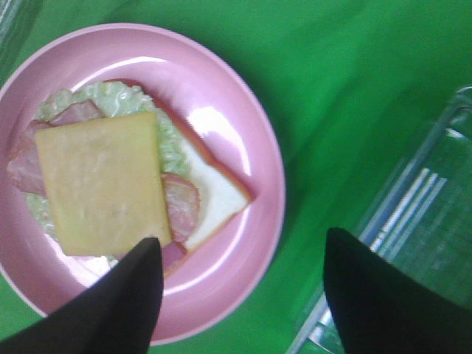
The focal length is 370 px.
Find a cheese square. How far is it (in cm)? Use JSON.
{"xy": [100, 162], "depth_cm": 24.4}
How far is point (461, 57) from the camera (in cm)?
23.5
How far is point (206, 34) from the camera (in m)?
0.254
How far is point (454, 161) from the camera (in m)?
0.243
